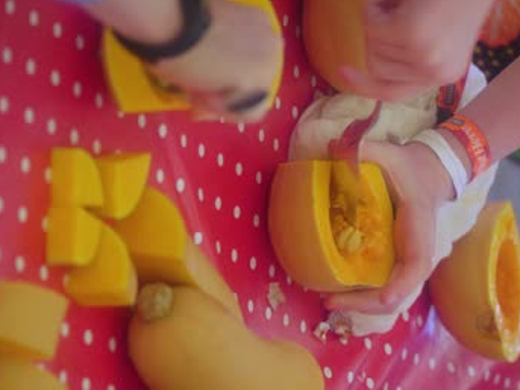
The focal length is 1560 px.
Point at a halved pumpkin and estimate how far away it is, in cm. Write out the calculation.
Position in the image: (485, 286)
Edge pixels: (482, 354), (488, 204)
Apparent size = √((488 − 482)² + (354 − 204)²) = 150 px
Physical size ≈ 13.9 cm
Distance from the camera = focal length × physical size / apparent size = 1560 × 13.9 / 150 = 144.6 cm
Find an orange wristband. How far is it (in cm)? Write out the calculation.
Position in the image: (470, 141)
Edge pixels: (455, 114), (485, 169)
Apparent size = √((485 − 455)² + (169 − 114)²) = 63 px
Physical size ≈ 5.3 cm
Distance from the camera = focal length × physical size / apparent size = 1560 × 5.3 / 63 = 131.2 cm
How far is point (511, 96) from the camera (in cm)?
134.4
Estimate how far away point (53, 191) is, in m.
1.056
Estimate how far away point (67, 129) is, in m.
1.078
